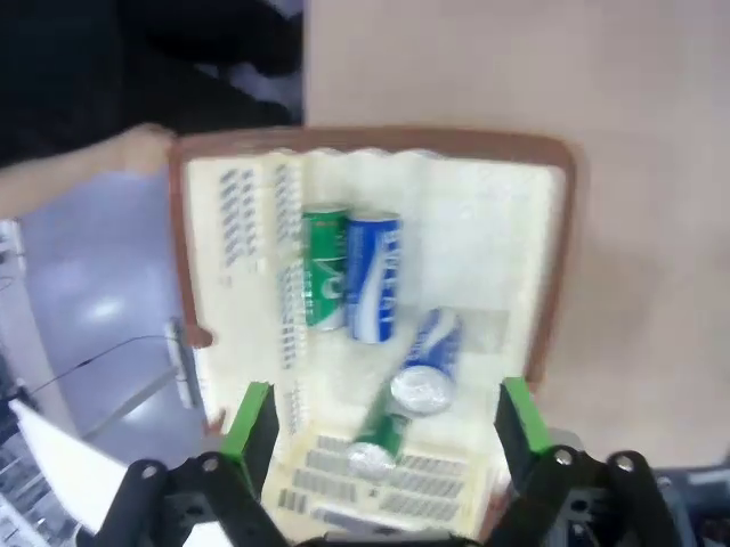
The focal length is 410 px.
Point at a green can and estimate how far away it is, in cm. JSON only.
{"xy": [325, 219], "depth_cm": 39.0}
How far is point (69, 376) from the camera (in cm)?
222.2
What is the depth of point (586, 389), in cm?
41.5
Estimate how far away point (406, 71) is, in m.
0.372
